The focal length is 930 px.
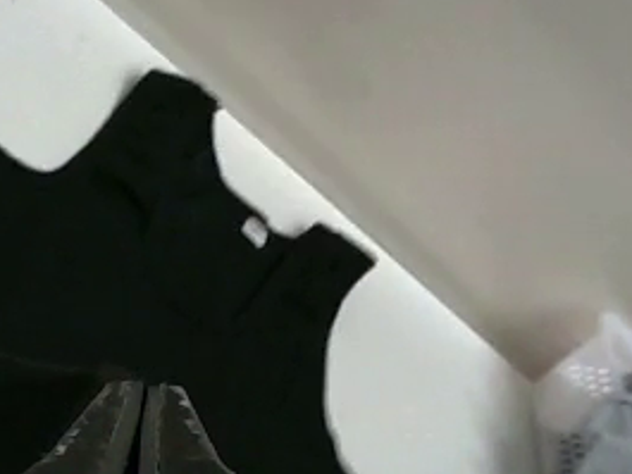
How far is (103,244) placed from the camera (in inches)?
22.19

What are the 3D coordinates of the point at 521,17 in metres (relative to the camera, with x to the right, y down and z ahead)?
(0.149, -0.162, 0.736)

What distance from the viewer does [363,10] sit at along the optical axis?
737 mm

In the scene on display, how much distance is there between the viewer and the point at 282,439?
61.9 centimetres

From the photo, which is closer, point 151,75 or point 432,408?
point 151,75

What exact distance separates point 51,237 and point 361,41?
332 millimetres

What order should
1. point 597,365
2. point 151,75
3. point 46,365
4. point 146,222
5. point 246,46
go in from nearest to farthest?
point 46,365, point 146,222, point 151,75, point 246,46, point 597,365

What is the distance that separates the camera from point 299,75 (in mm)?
781

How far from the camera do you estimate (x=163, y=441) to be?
110 millimetres

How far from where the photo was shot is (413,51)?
0.760 metres

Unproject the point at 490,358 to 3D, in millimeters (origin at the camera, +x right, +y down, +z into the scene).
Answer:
(168, 121, 945)

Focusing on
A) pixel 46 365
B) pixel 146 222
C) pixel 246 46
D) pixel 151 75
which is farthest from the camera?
pixel 246 46

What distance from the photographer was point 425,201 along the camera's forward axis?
0.872 meters

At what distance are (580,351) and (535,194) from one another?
0.184 m

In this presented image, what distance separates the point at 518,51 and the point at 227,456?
394mm

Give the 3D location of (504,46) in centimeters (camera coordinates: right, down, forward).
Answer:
(14.1, -14.5, 75.6)

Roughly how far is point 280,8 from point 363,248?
215 mm

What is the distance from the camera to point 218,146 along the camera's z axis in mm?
724

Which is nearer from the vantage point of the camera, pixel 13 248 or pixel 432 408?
pixel 13 248

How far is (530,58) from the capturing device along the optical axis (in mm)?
762

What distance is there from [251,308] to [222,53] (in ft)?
0.743

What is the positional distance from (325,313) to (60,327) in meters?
0.271

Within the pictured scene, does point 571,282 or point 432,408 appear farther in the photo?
point 571,282
